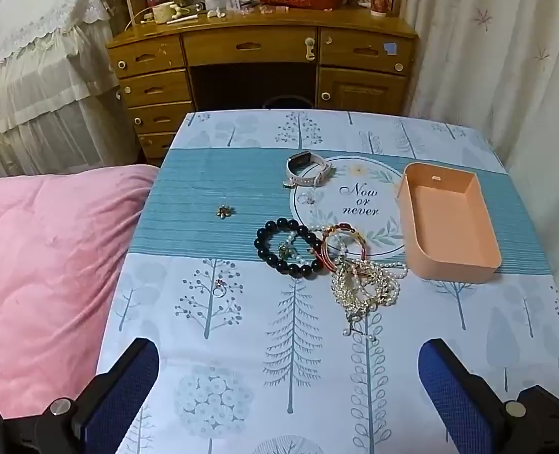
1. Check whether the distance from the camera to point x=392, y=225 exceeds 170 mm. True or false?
True.
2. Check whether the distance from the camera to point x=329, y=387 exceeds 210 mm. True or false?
True.
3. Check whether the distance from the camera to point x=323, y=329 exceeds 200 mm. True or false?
True.
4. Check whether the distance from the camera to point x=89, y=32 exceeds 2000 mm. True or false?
False.
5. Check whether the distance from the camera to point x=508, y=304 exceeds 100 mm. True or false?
True.
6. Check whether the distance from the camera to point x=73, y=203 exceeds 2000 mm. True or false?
False.
